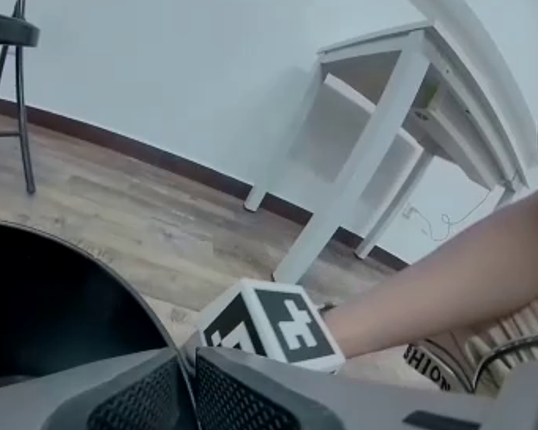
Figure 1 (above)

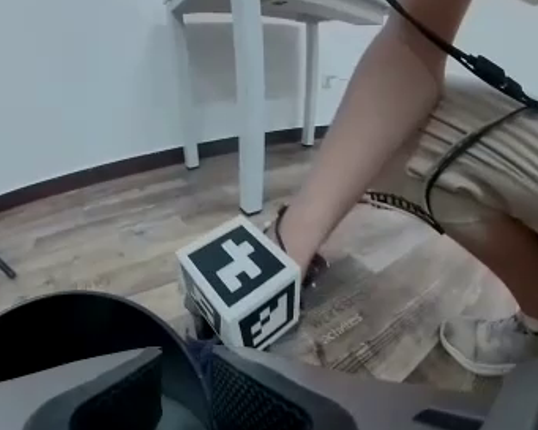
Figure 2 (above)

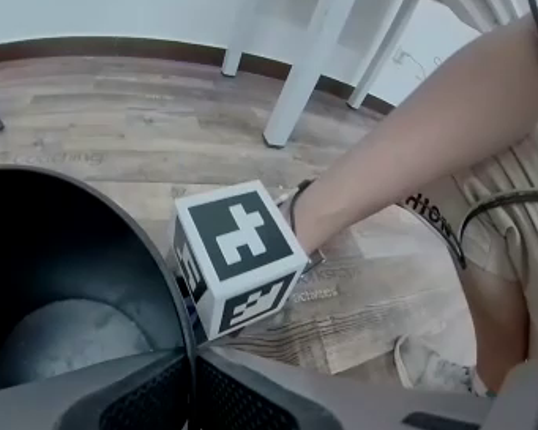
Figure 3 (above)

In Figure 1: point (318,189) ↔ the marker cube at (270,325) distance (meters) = 1.2
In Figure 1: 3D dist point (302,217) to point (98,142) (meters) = 1.1
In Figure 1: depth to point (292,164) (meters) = 1.2
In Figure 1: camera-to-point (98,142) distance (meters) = 0.9
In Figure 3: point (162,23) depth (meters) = 0.8
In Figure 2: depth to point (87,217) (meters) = 0.7
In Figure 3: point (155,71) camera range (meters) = 0.8
